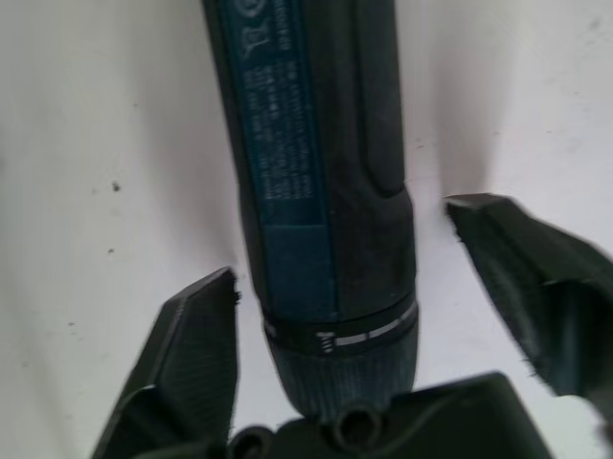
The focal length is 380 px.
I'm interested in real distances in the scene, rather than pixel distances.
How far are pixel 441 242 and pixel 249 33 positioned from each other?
0.237 ft

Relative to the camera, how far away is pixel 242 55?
6.7 centimetres

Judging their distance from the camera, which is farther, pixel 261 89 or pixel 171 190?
pixel 171 190

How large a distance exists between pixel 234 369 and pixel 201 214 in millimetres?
43

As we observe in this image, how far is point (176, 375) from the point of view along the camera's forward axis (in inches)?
2.76

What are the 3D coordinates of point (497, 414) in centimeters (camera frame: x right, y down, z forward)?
(2.5, 2.5, 4.9)

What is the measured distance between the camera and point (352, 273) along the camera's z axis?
0.079m

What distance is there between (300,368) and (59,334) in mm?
89

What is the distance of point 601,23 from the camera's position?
0.085 metres

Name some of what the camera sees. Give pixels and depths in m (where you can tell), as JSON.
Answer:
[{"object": "electric screwdriver", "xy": [320, 182], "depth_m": 0.071}, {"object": "table", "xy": [86, 144]}]

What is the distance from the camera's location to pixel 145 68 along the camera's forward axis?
9.0 centimetres

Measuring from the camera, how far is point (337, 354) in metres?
0.085

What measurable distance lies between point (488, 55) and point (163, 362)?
3.85 inches

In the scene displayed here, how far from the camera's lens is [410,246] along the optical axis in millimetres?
84

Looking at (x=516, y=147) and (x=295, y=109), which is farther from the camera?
(x=516, y=147)

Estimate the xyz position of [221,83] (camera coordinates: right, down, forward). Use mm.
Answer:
(-16, -28, 73)

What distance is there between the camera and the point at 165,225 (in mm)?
108

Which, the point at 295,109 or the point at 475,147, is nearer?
the point at 295,109
